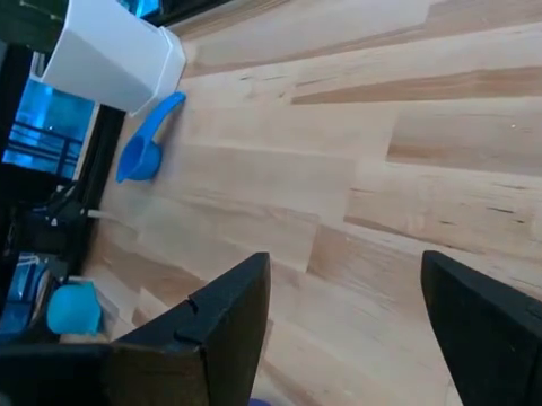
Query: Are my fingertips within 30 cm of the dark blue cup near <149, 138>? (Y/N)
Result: N
